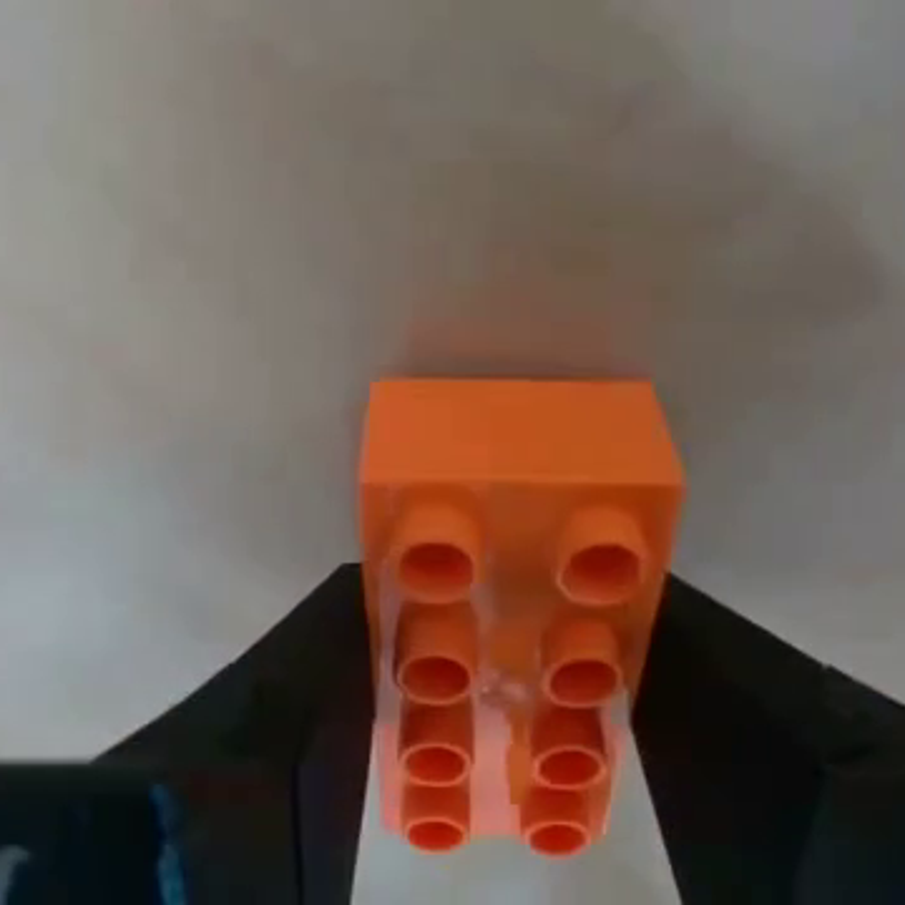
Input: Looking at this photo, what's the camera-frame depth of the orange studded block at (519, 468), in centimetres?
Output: I'd say 8.1 centimetres.
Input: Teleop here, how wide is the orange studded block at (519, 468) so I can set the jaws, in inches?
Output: My estimate is 1.2 inches.
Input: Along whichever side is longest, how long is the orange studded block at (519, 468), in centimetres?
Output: 6.0 centimetres, roughly.
